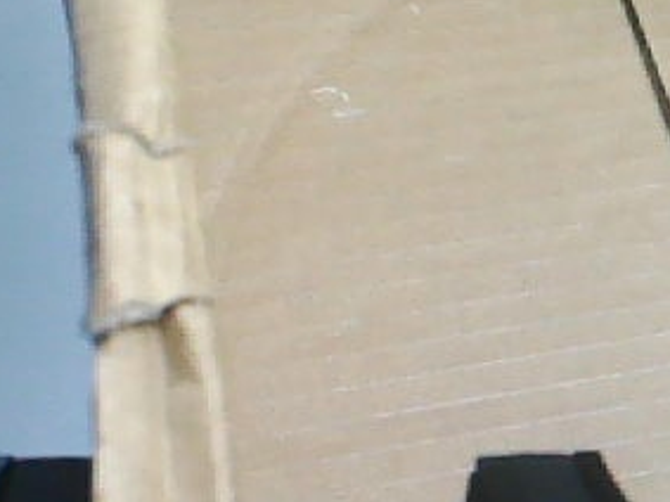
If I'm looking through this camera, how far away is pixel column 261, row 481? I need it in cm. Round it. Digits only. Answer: 28
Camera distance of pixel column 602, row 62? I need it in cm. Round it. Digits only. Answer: 34
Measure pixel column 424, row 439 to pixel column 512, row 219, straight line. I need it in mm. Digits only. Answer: 65
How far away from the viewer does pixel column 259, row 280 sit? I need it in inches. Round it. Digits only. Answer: 12
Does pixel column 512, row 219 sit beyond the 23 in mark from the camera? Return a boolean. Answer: false
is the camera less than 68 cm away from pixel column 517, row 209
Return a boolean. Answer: true
